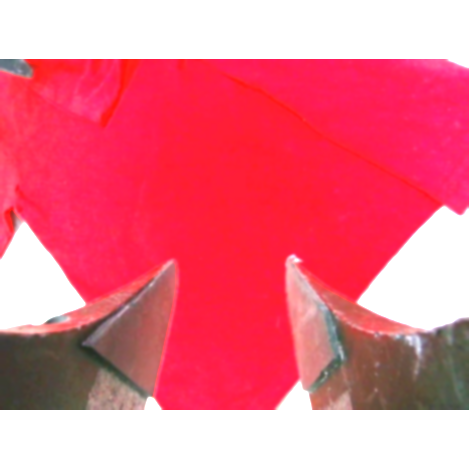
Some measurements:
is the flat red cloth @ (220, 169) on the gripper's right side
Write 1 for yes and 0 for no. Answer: 0
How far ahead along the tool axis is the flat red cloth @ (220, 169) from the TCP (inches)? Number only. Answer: 5.6
